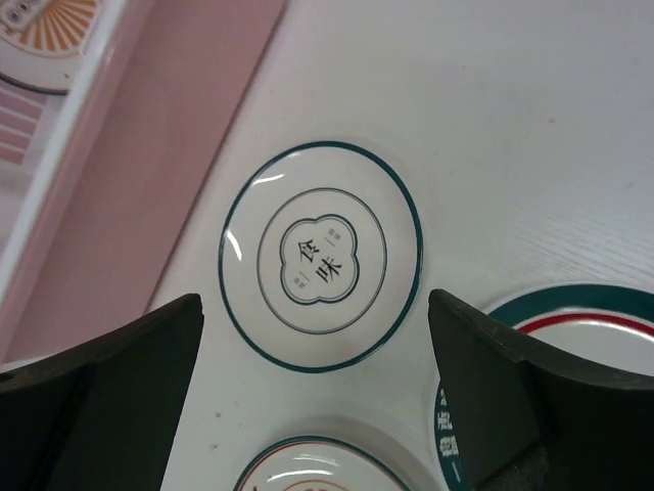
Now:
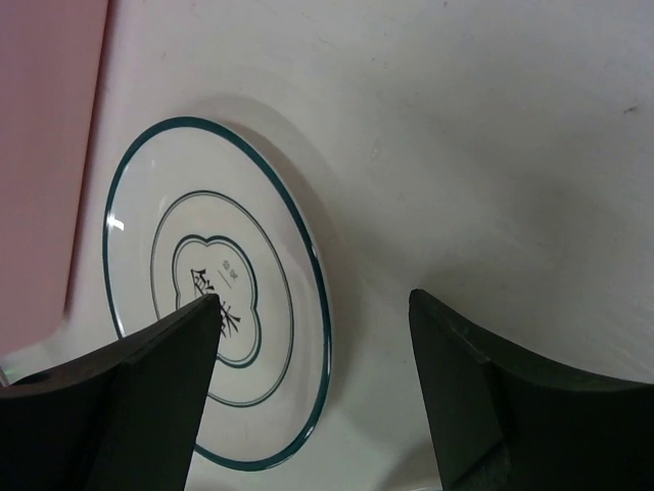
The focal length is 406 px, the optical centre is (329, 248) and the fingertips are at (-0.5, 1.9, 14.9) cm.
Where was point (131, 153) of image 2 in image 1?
[262, 170]
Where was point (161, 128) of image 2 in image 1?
[292, 152]
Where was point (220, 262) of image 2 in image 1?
[326, 231]
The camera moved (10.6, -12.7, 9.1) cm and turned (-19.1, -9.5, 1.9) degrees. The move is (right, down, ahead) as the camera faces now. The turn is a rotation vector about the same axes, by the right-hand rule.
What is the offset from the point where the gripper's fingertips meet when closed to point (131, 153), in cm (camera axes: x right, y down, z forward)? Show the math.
Same point in image 1: (262, 170)
Lens distortion: small
With the camera's turn undone = (262, 170) rotated by (19.1, 9.5, -1.9) degrees = (321, 18)
Parallax in x = 321 - 131 = 190 px
Pixels from centre = 321 - 329 = -8 px
Depth = (focal length × move right - pixels from centre × move ahead) / parallax = (406 × 10.6 - (-8) × 9.1) / 190 = (4303.6 - (-72.8)) / 190 = 4376.4 / 190 = 23.0 cm
Right of the camera = (x - centre x) × depth / focal length = (131 - 329) × 23.0 / 406 = -11.2 cm
Down from the camera = (y - centre y) × depth / focal length = (153 - 248) × 23.0 / 406 = -5.4 cm
From the fingertips = (right, down, depth) - fingertips = (-11.2, -5.4, 23.0) - (-0.5, 1.9, 14.9) = (-10.7, -7.3, 8.1) cm
Would closing now pinch that exact spot? no
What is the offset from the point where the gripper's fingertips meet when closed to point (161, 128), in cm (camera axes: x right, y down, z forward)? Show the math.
Same point in image 1: (292, 152)
Lens distortion: small
With the camera's turn undone = (292, 152) rotated by (19.1, 9.5, -1.9) degrees = (354, -9)
Parallax in x = 354 - 161 = 193 px
Pixels from centre = 354 - 329 = 25 px
Depth = (focal length × move right - pixels from centre × move ahead) / parallax = (406 × 10.6 - 25 × 9.1) / 193 = (4303.6 - 227.5) / 193 = 4076.1 / 193 = 21.1 cm
Right of the camera = (x - centre x) × depth / focal length = (161 - 329) × 21.1 / 406 = -8.7 cm
Down from the camera = (y - centre y) × depth / focal length = (128 - 248) × 21.1 / 406 = -6.2 cm
From the fingertips = (right, down, depth) - fingertips = (-8.7, -6.2, 21.1) - (-0.5, 1.9, 14.9) = (-8.2, -8.1, 6.2) cm
Would closing now pinch that exact spot? no
